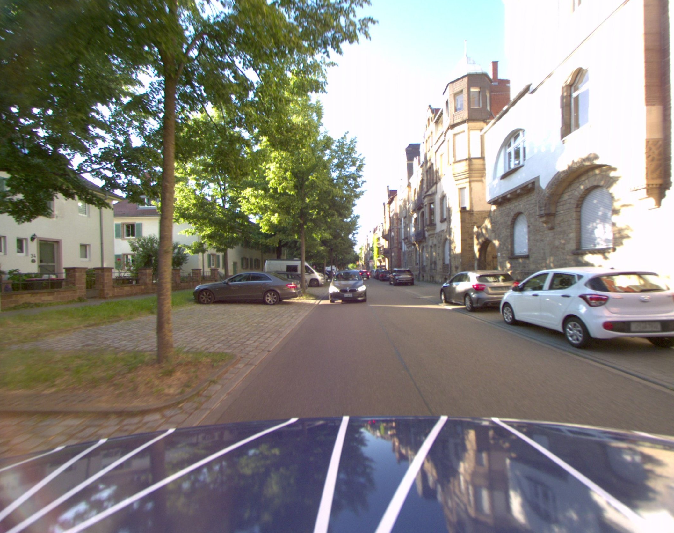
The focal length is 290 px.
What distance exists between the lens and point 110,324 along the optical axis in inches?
340

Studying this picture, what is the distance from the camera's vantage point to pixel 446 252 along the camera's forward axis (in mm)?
24176

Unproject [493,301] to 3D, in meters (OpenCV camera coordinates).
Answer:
(5.16, 1.16, 9.29)

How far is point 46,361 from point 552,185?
14641 millimetres

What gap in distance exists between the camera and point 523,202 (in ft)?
42.2

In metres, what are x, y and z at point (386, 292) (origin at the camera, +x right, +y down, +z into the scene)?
(3.71, 1.91, 21.00)

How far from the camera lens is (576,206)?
9.84 meters

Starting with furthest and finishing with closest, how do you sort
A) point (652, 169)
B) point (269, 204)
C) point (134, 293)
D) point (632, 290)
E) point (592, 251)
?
1. point (134, 293)
2. point (269, 204)
3. point (592, 251)
4. point (652, 169)
5. point (632, 290)

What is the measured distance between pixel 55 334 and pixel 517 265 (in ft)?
54.5

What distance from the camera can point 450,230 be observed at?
22.5 meters

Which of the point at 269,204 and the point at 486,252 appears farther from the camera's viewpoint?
the point at 486,252

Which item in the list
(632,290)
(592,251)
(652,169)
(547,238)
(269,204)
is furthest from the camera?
(269,204)

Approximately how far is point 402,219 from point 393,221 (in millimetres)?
8838

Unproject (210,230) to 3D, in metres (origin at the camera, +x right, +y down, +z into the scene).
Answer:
(-7.85, -2.25, 18.53)

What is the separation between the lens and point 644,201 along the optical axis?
23.5 ft

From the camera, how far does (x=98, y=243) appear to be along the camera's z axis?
1916cm

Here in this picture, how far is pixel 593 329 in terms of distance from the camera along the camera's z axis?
15.8 ft

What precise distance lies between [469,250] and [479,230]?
115 inches

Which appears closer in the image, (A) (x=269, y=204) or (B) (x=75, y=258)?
(A) (x=269, y=204)

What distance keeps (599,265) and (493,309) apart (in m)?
3.50

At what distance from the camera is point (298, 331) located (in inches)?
322

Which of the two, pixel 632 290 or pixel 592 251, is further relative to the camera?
pixel 592 251

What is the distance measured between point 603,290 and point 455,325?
159 inches
